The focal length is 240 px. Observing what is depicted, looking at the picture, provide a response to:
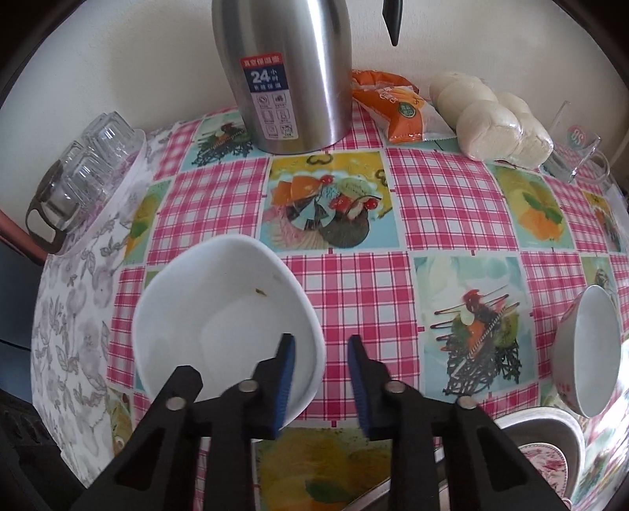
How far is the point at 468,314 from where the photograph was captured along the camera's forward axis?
161 millimetres

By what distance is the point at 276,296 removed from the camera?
0.172 metres

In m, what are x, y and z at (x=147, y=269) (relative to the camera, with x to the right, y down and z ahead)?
(-0.174, -0.008, 0.200)

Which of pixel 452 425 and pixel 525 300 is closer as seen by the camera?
pixel 452 425

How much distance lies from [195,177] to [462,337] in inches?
12.12

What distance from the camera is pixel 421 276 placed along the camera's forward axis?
17.5 centimetres

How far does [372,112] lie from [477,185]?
0.140 m

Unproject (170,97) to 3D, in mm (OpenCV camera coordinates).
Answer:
(-253, -305, 265)

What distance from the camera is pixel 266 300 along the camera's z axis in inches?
6.99

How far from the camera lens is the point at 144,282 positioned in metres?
0.195

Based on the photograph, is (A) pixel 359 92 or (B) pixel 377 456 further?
(A) pixel 359 92

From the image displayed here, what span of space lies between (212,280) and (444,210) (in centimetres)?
19.9

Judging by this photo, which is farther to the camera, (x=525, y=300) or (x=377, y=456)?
(x=525, y=300)

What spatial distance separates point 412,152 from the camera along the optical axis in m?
0.219

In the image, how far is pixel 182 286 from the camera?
0.136 m

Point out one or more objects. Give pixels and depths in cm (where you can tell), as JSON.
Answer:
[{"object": "patterned bowl", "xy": [586, 354]}, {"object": "steel thermos jug", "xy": [287, 79], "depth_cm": 14.9}]

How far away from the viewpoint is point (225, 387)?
0.518ft

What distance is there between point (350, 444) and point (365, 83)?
14.00 inches
